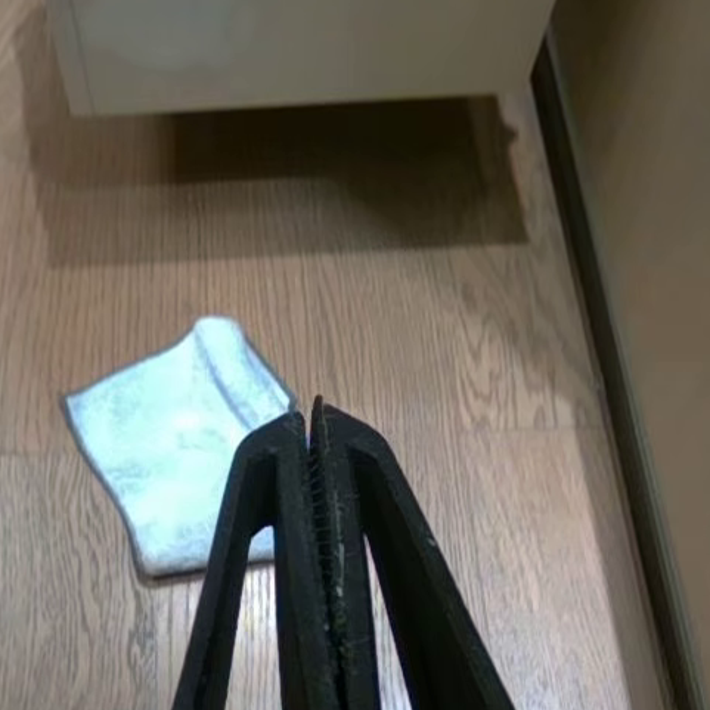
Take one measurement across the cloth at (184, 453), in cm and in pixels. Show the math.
Actual size ≈ 16.2 cm
Edges: (112, 496), (288, 393)
Apparent size = √((288 − 112)² + (496 − 393)²) = 204 px
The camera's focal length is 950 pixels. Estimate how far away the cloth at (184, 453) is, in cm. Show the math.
Depth = focal length × actual size ÷ apparent size = 950 × 16.2 ÷ 204 = 75.4 cm
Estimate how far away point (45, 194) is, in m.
0.887
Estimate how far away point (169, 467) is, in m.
0.755
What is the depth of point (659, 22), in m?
0.658
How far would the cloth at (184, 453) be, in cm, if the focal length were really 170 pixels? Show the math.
Depth = focal length × actual size ÷ apparent size = 170 × 16.2 ÷ 204 = 13.5 cm
